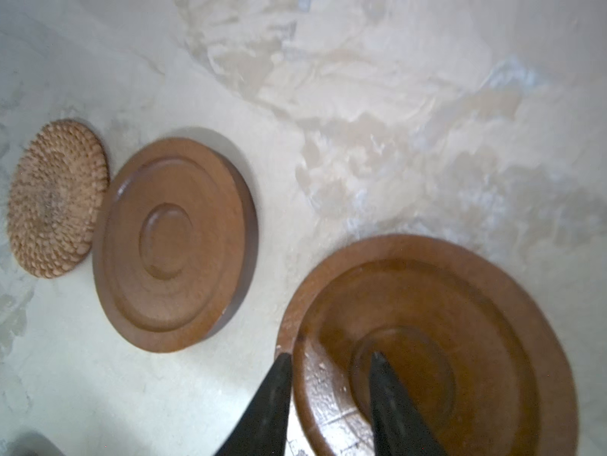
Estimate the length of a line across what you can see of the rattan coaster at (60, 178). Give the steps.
Physical size ≈ 10.6 cm
Edge pixels: (34, 275), (77, 122)
Size in the image = √((77 − 34)² + (275 − 122)²) = 159 px
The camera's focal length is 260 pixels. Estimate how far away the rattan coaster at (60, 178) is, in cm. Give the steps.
Depth = focal length × physical size / size in the image = 260 × 10.6 / 159 = 17.3 cm
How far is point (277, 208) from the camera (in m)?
0.133
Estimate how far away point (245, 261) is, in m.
0.126
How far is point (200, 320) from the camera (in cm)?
12.8
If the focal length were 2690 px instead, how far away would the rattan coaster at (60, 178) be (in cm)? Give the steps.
Depth = focal length × physical size / size in the image = 2690 × 10.6 / 159 = 179.3 cm
